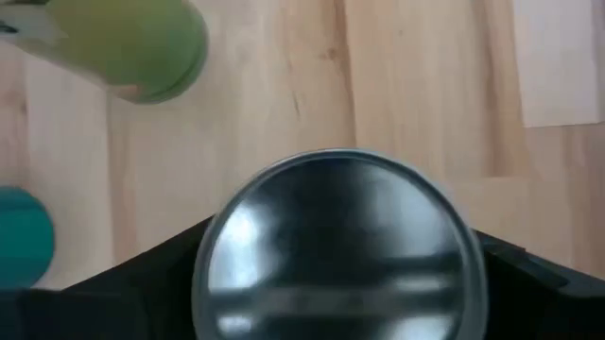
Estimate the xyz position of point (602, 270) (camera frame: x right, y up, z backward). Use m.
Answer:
(0.163, -0.053, -0.164)

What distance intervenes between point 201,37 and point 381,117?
0.106 metres

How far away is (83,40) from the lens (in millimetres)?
101

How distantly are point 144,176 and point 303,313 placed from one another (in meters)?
0.137

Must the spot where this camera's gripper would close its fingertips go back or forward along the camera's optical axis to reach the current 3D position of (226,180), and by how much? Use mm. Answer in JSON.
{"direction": "forward", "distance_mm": 60}

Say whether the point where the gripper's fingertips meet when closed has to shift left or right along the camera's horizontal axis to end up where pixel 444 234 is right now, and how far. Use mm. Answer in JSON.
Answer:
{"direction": "right", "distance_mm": 23}

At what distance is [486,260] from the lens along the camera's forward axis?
7.6 cm

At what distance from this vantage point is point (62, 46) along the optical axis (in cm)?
10.1

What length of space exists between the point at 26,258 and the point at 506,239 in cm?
25.2

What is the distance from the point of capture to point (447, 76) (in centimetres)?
16.9

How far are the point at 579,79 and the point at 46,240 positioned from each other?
30.6 centimetres

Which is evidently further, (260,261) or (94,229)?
(94,229)

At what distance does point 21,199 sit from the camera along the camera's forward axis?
16.3cm

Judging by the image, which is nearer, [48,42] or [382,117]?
[48,42]

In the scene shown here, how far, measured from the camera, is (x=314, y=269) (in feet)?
0.234

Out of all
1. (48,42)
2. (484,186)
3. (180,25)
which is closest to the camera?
(48,42)

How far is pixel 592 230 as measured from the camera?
165 millimetres

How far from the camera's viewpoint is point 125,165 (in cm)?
17.1

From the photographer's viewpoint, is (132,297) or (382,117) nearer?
(132,297)

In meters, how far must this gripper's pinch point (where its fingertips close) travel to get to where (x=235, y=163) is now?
0.080

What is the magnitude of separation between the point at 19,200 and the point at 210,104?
11.3 cm

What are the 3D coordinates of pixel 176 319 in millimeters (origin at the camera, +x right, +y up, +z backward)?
(-29, -34, -70)

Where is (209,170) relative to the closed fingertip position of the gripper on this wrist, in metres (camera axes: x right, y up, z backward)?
(-0.061, 0.020, -0.061)

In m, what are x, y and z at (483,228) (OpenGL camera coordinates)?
(0.100, -0.030, -0.166)

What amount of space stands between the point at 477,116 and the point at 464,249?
0.407 ft

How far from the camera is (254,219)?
7.2 centimetres

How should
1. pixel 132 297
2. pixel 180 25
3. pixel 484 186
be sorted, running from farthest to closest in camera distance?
1. pixel 484 186
2. pixel 180 25
3. pixel 132 297
